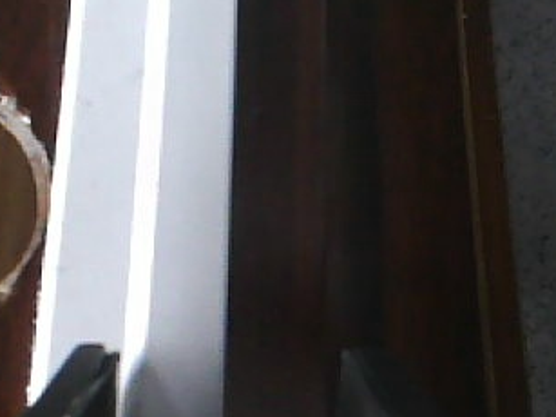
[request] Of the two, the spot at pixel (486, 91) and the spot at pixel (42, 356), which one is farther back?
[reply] the spot at pixel (486, 91)
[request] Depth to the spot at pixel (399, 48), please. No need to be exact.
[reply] around 12 in
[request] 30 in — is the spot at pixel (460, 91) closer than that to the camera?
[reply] yes
